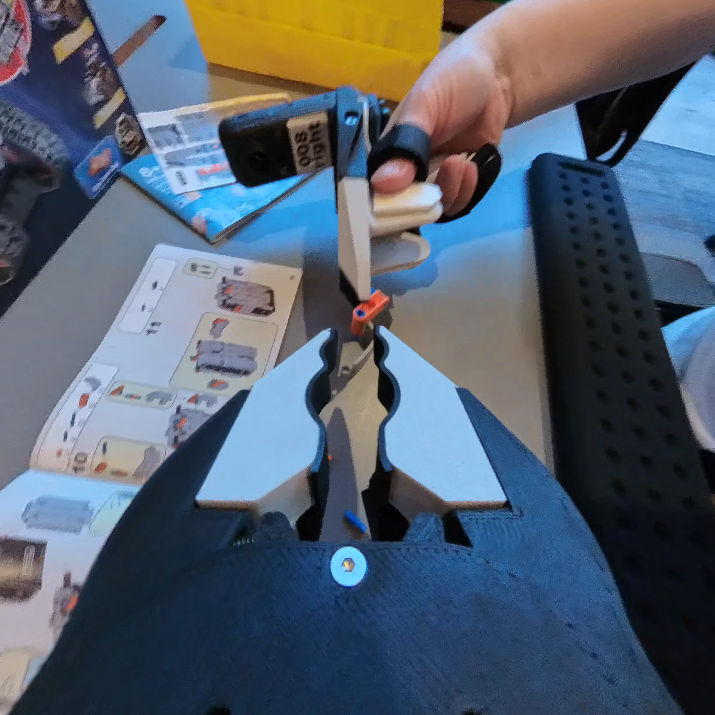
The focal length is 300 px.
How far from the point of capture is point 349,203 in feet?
0.505

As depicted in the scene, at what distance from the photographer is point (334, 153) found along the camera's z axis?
0.215m

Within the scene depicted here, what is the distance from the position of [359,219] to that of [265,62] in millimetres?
377

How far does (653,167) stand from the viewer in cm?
165.8

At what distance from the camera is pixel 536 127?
15.84 inches

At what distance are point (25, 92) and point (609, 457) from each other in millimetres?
458

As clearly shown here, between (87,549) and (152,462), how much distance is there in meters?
0.048

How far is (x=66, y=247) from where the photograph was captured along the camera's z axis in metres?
0.247

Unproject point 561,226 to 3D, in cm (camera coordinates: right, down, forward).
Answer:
(20.0, -12.8, 29.4)

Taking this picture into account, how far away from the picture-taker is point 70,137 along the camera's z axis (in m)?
0.231

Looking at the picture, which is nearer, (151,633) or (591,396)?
(151,633)

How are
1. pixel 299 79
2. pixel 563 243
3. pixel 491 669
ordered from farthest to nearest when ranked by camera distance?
pixel 299 79 → pixel 563 243 → pixel 491 669

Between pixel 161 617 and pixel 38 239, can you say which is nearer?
pixel 161 617

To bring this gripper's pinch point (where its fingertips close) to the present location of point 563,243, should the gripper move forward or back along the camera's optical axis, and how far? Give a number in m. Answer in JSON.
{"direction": "forward", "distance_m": 0.133}

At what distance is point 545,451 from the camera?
22.3 cm

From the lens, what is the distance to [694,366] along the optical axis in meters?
0.265

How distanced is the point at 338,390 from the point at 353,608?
0.180 metres

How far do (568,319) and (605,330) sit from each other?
0.098ft

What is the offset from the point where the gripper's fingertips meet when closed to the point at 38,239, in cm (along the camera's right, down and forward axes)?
(-24.1, -7.5, 7.5)

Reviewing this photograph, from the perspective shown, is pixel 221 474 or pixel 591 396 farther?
pixel 591 396

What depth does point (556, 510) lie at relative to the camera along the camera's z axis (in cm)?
6.2

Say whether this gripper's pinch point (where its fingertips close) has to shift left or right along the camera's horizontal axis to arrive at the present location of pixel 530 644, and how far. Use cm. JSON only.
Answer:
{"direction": "right", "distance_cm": 2.5}

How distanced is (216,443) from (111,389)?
177 millimetres

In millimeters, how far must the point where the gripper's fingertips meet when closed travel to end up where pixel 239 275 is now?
152

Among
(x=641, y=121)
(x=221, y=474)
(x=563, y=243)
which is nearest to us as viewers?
(x=221, y=474)

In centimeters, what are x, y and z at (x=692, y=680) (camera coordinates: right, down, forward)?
(17.7, 17.1, 15.9)

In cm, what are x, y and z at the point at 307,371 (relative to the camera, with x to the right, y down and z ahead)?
(-1.7, 0.5, 10.3)
